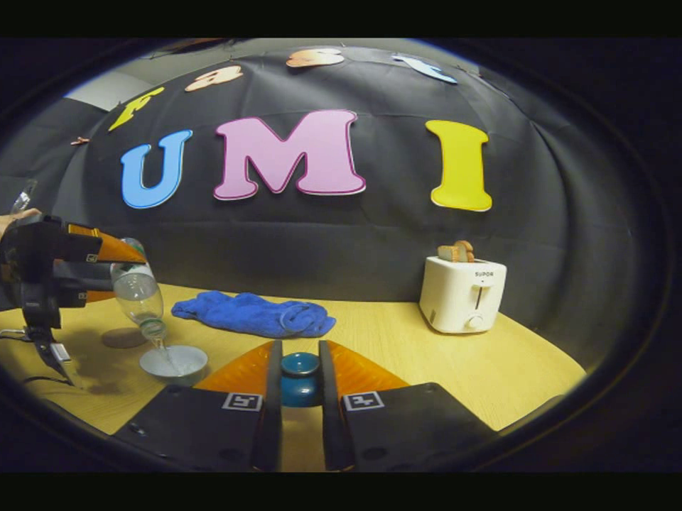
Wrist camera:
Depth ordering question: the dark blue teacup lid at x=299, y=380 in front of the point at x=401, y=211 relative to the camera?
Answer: Yes
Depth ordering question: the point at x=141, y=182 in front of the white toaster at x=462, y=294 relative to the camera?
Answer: No
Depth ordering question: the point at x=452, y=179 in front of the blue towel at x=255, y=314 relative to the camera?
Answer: No
